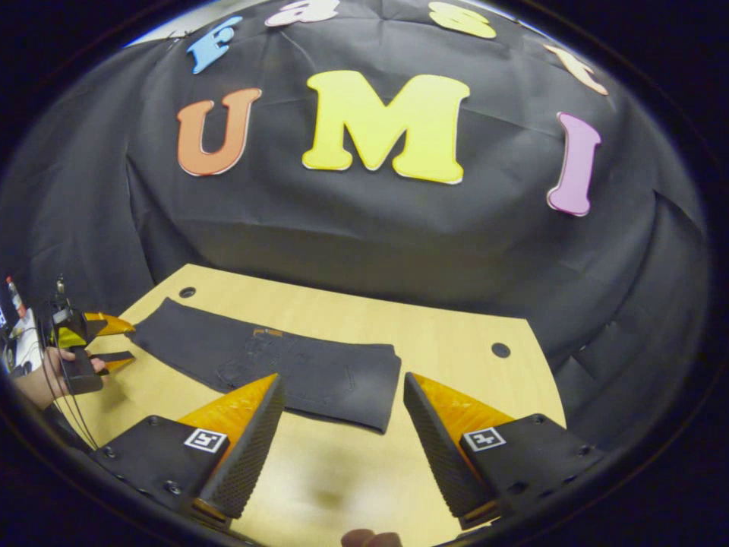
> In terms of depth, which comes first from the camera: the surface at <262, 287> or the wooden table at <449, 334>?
the wooden table at <449, 334>
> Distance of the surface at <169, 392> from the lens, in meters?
0.296m
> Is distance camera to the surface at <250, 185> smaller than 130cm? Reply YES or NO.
YES
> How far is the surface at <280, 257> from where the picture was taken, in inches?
25.5in
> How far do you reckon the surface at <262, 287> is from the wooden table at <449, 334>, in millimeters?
528mm
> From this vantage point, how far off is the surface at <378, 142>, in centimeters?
44.9cm
